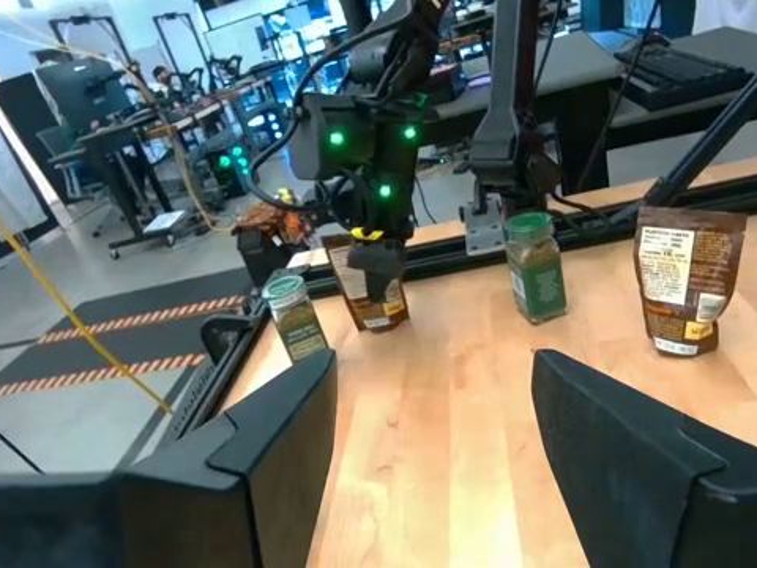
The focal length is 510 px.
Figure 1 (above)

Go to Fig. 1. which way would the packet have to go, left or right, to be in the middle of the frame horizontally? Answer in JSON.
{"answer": "left"}
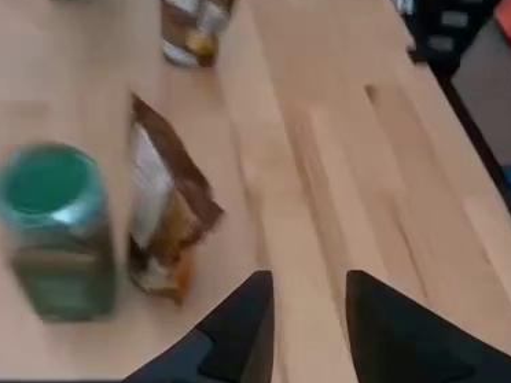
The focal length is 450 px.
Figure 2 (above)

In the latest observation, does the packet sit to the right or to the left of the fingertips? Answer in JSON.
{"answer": "left"}
